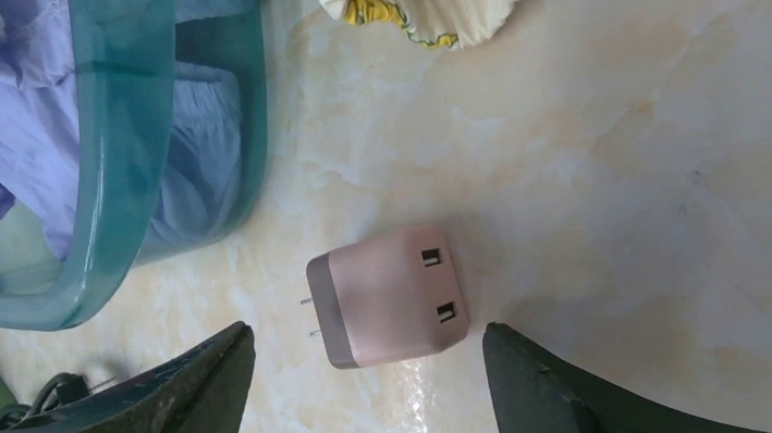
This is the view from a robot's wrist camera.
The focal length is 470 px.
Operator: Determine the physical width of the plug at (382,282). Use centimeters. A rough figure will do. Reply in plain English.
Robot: To fit around the plug at (382,282), the fingers should spread 5 centimeters.
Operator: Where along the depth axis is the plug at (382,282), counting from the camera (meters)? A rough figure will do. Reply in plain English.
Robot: From the lens, the plug at (382,282) is about 0.15 meters away.
